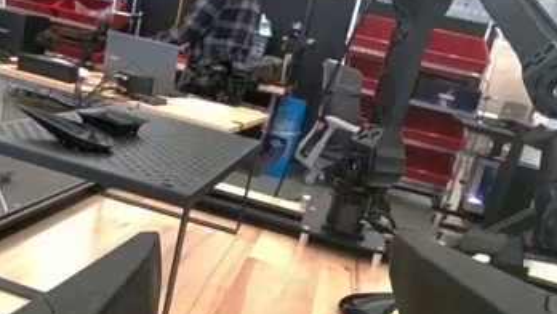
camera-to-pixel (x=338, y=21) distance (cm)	422.4
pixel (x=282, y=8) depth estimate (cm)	428.1
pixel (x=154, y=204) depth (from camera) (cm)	77.5
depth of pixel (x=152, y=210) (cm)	74.4
